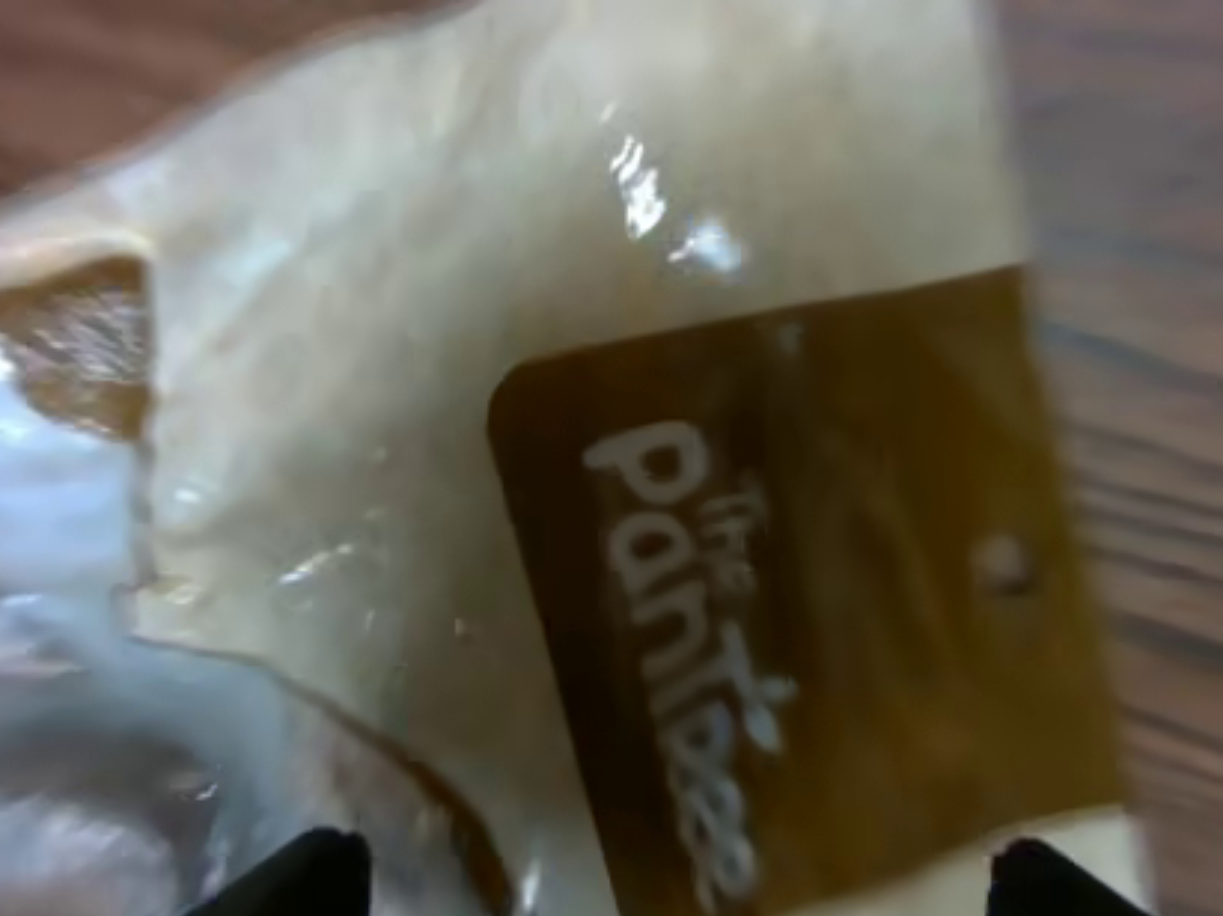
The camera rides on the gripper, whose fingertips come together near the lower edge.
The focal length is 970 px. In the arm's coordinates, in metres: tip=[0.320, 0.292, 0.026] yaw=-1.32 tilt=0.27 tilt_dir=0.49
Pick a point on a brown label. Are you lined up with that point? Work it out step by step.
Brown label: at (781, 596)
Going straight down, the gripper lands at: (698, 770)
Gap right in the image ≈ 0.010 m
Gap up in the image ≈ 0.022 m
Image right, in the arm's axes = (cos(yaw), sin(yaw)) = (cos(-1.32), sin(-1.32)) = (0.248, -0.969)
Image up, in the arm's axes = (-sin(yaw), cos(yaw)) = (0.969, 0.248)
Move = gap right * image right + gap up * image up = 0.010 * (0.248, -0.969) + 0.022 * (0.969, 0.248) = (0.024, -0.004) m
New position = tip + move = (0.320, 0.292) + (0.024, -0.004) = (0.344, 0.288) m
Distance to move = sqrt(0.024^2 + (-0.004)^2) = 0.024 m
Lined up (within 0.02 m)? 0.024 >= 0.02, so no
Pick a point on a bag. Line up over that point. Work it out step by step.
Bag: at (724, 388)
Going straight down, the gripper lands at: (698, 770)
Gap right in the image ≈ 0.002 m
Gap up in the image ≈ 0.048 m
Image right, in the arm's axes = (cos(yaw), sin(yaw)) = (cos(-1.32), sin(-1.32)) = (0.248, -0.969)
Image up, in the arm's axes = (-sin(yaw), cos(yaw)) = (0.969, 0.248)
Move = gap right * image right + gap up * image up = 0.002 * (0.248, -0.969) + 0.048 * (0.969, 0.248) = (0.047, 0.010) m
New position = tip + move = (0.320, 0.292) + (0.047, 0.010) = (0.367, 0.302) m
Distance to move = sqrt(0.047^2 + 0.010^2) = 0.048 m
Lined up already (within 0.02 m)? 0.048 >= 0.02, so no
